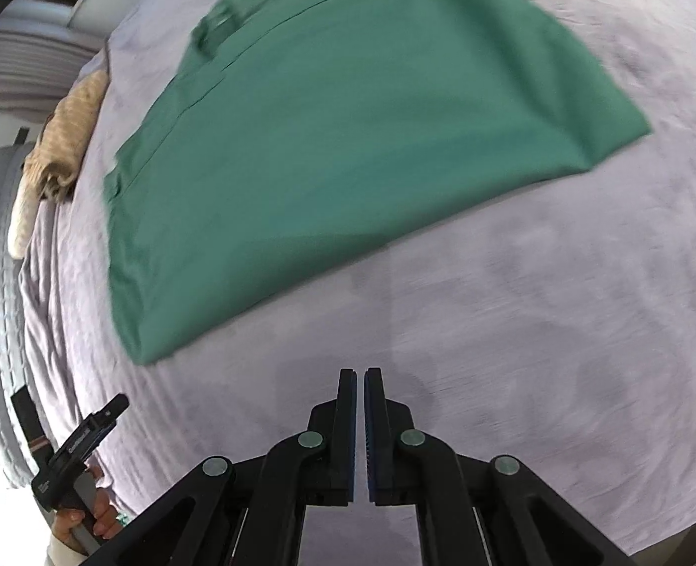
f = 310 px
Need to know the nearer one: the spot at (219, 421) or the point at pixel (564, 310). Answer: the point at pixel (564, 310)
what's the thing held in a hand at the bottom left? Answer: It's a black handheld device that looks like another gripper.
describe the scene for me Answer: A wrist or handheld camera looks down at a bed-like surface covered in pale greyish-lilac fabric, with a green cloth spread across the upper part. The black gripper jaws are at the bottom centre, and a person's hand holds another black device at the lower left. A tan knitted-looking item sits near the upper left edge.
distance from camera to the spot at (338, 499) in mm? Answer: 62 mm
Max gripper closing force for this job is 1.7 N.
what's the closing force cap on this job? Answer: The closing force is capped at 1.7 N.
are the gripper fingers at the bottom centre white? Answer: No, those gripper fingers are black.
